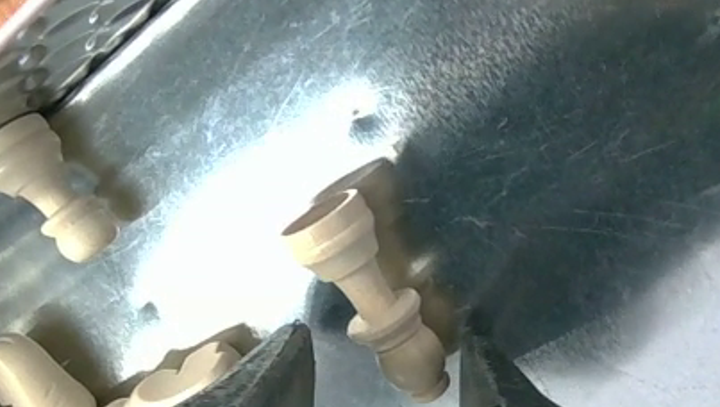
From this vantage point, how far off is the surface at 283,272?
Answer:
~6.1 inches
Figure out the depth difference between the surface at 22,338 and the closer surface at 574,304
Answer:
~1.0 inches
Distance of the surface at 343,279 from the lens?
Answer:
~5.4 inches
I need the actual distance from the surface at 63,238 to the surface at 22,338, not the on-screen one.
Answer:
~1.3 inches
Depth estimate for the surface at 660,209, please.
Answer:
~5.2 inches
